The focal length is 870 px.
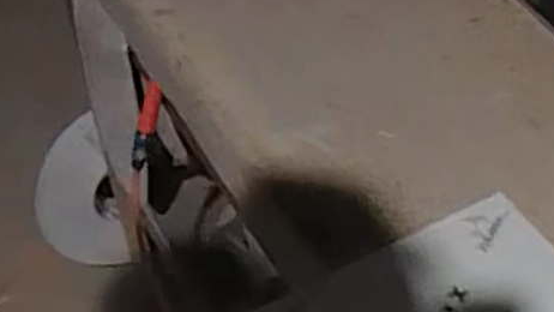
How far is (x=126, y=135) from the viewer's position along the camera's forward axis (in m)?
1.471

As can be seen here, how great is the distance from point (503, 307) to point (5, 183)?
155.2 centimetres

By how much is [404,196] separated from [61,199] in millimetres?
1272

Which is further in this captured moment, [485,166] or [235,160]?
[235,160]

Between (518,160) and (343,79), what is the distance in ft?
0.645

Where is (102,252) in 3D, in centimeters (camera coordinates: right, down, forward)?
(-34.4, 19.0, 176.7)

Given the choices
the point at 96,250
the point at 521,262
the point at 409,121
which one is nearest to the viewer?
the point at 521,262

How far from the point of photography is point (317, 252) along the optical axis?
726mm

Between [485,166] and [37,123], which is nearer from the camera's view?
[485,166]

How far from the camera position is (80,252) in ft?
5.851

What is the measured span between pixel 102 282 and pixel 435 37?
3.552ft

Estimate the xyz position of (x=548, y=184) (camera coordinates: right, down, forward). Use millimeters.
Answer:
(210, 22, 666)

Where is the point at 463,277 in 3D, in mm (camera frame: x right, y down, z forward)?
(129, 84, 603)

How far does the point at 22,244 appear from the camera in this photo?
6.069ft

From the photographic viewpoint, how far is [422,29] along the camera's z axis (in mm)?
867

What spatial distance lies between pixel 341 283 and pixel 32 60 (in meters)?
1.732

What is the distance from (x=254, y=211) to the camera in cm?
77.5

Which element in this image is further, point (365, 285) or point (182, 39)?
point (182, 39)

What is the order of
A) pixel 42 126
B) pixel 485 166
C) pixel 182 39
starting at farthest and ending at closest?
pixel 42 126 → pixel 182 39 → pixel 485 166

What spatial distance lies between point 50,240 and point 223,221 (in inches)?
19.57

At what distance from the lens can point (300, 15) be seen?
34.67 inches

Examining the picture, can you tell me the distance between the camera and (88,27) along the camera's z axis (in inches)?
49.34

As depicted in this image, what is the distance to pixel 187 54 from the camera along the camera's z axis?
2.790 ft
